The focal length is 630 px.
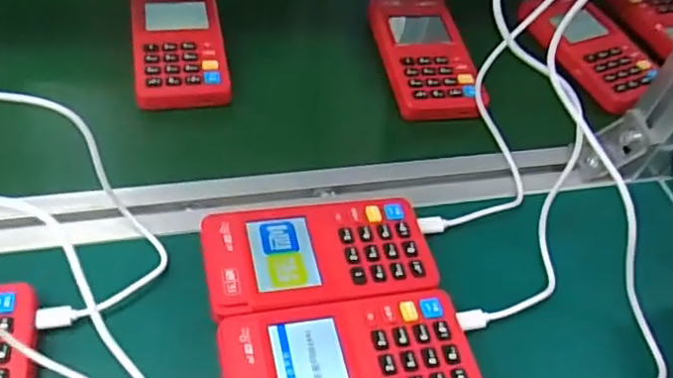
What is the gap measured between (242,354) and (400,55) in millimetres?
291

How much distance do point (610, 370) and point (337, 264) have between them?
6.70 inches

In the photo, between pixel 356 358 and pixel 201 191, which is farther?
pixel 201 191

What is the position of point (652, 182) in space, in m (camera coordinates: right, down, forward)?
(0.236, -0.005, 0.481)

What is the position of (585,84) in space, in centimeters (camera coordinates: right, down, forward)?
(21.1, -8.8, 54.5)

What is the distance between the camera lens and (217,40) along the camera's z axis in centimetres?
50.1

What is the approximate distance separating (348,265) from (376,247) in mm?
23

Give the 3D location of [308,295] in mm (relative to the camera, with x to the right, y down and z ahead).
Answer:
(-16, 60, 358)

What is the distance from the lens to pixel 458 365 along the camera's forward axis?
1.135 ft

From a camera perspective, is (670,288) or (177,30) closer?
(670,288)

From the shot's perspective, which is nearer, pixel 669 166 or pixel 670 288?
pixel 670 288

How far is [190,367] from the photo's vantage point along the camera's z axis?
1.155 ft

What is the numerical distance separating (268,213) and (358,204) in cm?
5.9

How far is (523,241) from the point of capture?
432 millimetres

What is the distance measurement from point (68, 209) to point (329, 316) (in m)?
0.168

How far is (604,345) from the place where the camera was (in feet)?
1.257

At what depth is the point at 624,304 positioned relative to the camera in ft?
1.291

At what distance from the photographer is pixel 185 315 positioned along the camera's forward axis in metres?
0.369

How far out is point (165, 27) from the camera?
0.508 meters

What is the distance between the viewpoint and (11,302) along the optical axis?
331 millimetres

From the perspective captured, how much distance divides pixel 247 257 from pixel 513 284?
0.185 meters

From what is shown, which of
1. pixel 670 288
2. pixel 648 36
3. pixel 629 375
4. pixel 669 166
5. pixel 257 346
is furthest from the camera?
pixel 648 36

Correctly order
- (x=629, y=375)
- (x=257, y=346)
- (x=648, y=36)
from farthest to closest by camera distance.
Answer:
1. (x=648, y=36)
2. (x=629, y=375)
3. (x=257, y=346)
